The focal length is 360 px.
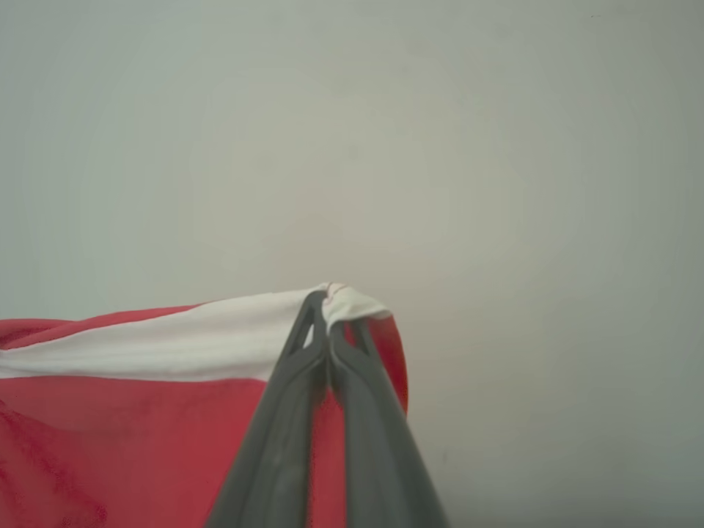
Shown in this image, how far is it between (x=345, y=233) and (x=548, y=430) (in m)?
0.30

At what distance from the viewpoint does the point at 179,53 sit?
16.17 inches

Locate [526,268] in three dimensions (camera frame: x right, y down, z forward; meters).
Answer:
(0.159, 0.004, 0.332)

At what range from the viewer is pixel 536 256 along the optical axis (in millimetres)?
327

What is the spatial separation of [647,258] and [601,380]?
118mm

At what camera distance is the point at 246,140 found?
0.43 metres

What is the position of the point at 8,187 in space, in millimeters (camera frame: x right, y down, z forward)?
(-484, -109, 491)

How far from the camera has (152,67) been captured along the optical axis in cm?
42.0

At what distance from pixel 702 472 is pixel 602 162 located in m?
0.30

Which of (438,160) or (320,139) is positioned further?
(320,139)

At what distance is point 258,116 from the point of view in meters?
0.41

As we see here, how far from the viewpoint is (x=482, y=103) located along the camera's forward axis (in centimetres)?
33.1

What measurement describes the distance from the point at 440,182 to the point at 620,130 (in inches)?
5.68

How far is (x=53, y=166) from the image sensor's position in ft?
1.56

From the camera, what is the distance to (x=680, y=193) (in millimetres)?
274

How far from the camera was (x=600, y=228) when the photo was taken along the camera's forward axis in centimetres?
30.2

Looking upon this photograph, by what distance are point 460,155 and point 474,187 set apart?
0.105 ft

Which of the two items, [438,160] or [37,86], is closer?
[438,160]

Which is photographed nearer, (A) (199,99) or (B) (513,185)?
(B) (513,185)

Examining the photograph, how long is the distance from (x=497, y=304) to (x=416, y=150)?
0.17m

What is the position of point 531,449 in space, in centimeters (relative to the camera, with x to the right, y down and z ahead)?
(19.3, 20.0, 37.3)

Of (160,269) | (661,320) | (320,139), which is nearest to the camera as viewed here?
(661,320)

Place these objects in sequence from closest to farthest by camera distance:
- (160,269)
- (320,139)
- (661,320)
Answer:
(661,320) → (320,139) → (160,269)
